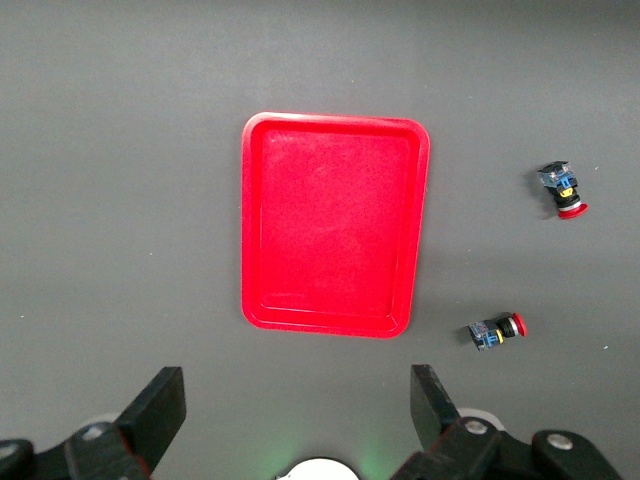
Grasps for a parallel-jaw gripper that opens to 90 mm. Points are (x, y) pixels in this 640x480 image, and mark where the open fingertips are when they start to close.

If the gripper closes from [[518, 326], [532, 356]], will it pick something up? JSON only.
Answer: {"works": false, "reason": "finger_hits_object"}

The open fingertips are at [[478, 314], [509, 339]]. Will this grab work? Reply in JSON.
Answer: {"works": true}

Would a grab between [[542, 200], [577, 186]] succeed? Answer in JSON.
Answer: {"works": true}

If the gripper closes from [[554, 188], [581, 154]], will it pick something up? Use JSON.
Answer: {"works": false, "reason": "finger_hits_object"}

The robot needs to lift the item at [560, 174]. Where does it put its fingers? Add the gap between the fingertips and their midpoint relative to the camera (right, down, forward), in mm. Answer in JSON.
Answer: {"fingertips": [[532, 199], [583, 178]], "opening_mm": 75, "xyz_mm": [337, -79, 553]}

